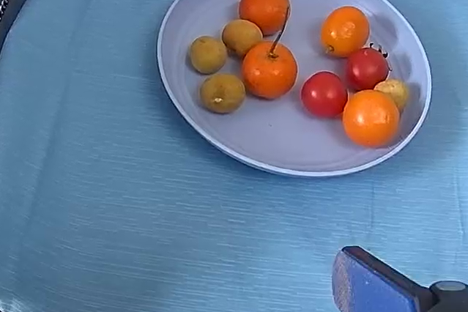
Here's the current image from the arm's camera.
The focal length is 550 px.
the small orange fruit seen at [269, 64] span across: 0.037 metres
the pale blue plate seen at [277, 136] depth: 0.349 metres
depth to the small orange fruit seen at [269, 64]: 0.353 metres
